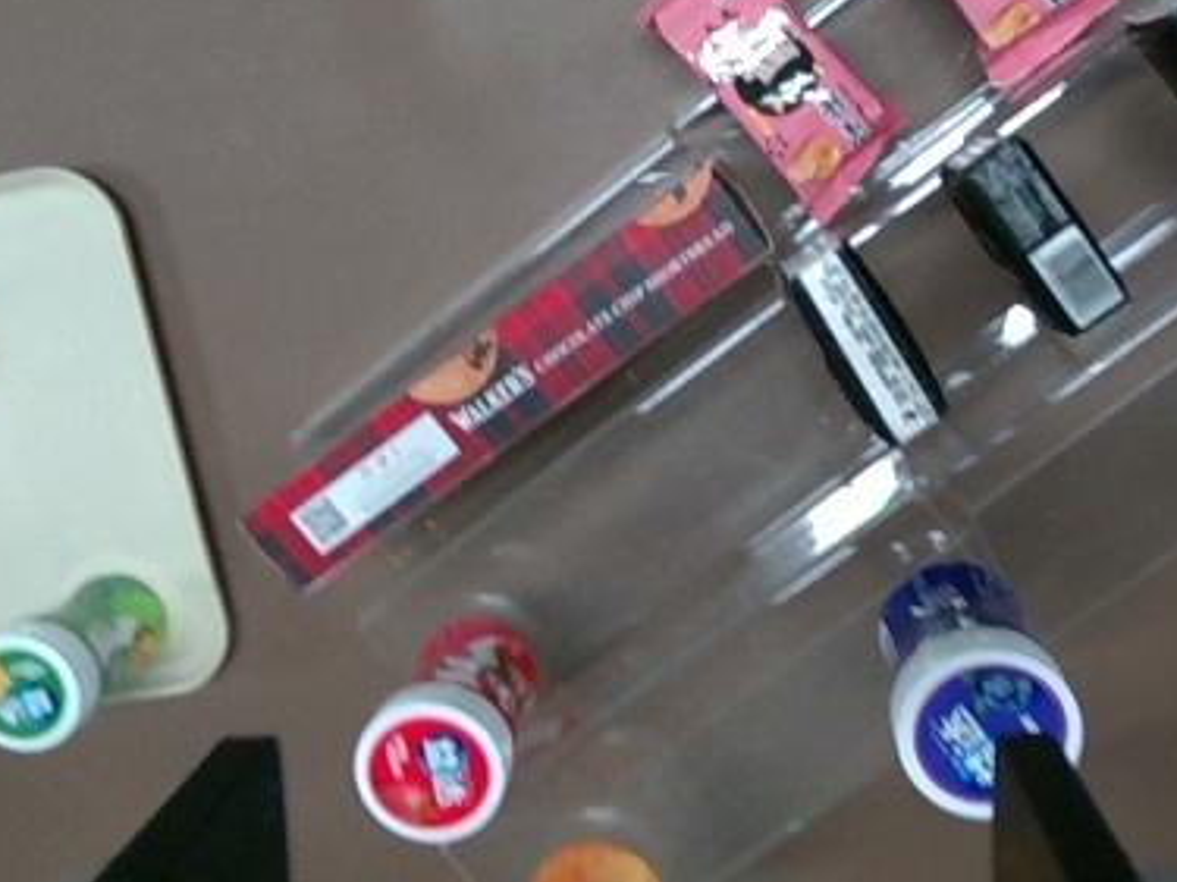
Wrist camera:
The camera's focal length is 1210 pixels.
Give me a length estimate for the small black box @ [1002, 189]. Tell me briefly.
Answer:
3.0 in end to end.
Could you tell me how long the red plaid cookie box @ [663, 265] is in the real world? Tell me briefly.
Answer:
9.3 in or so.
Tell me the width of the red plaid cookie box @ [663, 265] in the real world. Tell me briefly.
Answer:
1.6 in
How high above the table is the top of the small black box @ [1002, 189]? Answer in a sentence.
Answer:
It reaches 5.6 in.
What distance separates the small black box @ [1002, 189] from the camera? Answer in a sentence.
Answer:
It's 16.5 in away.
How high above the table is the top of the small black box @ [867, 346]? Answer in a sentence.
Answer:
It reaches 5.6 in.
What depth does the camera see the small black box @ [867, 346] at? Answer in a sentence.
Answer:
The camera is 17.0 in from the small black box @ [867, 346].
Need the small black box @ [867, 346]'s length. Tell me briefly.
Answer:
3.0 in or so.
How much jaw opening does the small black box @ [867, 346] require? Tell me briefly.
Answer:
About 1.2 in.
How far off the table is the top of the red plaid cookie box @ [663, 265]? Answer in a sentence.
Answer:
Its top is 4.3 in up.
